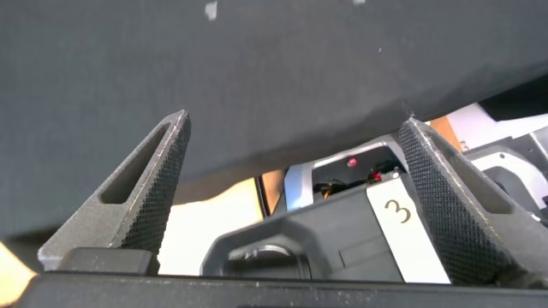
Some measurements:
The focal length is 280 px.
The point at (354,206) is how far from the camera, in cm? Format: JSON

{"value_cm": 35.8}

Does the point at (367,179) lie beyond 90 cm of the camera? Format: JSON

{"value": false}

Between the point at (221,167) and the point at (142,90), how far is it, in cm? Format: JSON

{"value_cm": 16.0}

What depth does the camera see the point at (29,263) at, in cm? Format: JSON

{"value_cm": 36.2}

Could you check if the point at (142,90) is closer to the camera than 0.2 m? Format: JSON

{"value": false}

